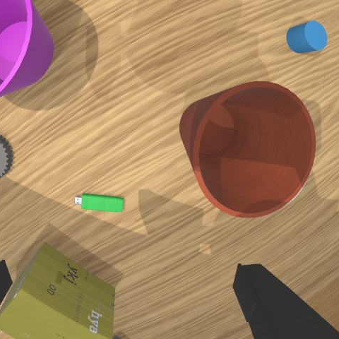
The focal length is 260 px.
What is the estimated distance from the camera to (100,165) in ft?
0.743

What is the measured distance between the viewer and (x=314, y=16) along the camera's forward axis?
212 mm

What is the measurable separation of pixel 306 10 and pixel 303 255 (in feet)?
0.941

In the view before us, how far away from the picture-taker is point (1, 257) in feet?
0.785

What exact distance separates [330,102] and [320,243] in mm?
177

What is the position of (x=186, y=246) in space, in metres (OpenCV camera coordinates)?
(0.018, 0.080, 0.262)

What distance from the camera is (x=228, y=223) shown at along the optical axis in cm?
26.1

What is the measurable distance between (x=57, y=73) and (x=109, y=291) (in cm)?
22.4

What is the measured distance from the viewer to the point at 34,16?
11.5 cm

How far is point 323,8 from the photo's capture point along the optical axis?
21.0 centimetres

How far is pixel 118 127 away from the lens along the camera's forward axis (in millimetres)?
220

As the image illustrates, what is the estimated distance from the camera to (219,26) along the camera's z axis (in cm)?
20.6

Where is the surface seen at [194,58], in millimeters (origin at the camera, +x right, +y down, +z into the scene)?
(23, -96, 212)

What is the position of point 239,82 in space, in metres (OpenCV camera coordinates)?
(0.064, -0.079, 0.222)

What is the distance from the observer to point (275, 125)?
0.543ft
